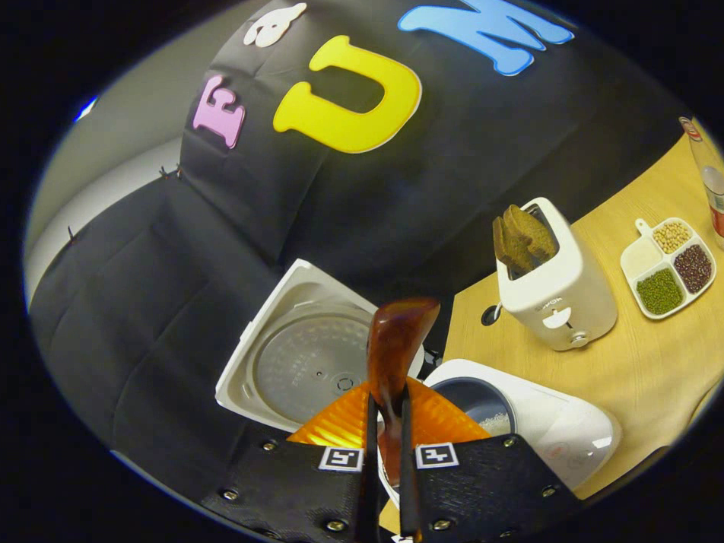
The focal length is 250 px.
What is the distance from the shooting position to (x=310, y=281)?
267 mm

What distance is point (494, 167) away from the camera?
1.406 ft

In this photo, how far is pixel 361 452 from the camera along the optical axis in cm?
6.0

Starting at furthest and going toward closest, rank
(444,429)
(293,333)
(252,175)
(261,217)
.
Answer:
(261,217), (252,175), (293,333), (444,429)

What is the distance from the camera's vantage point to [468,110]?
36.1 cm

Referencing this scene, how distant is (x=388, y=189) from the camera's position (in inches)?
22.37

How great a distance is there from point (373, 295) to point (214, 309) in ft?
2.14

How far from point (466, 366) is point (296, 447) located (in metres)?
0.27

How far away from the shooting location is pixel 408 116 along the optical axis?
1.379 ft

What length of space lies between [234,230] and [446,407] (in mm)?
1030

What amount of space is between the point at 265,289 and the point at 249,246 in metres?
0.20

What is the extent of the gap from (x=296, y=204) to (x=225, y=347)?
690 millimetres

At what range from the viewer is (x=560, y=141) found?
308 mm

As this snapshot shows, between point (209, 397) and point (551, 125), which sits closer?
point (551, 125)

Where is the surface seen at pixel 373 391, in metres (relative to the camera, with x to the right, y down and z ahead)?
(0.004, 0.066, 0.106)

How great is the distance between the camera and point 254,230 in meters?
0.82

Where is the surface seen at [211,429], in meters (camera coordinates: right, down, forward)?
(-0.577, 0.644, 0.582)

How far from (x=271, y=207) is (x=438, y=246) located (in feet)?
1.73

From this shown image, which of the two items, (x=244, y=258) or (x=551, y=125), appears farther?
(x=244, y=258)

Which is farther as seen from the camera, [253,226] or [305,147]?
[253,226]

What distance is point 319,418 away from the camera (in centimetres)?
9.0

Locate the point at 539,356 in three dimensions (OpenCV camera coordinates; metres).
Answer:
(0.302, 0.167, 0.317)

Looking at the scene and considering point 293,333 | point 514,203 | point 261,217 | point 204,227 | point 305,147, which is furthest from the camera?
point 204,227
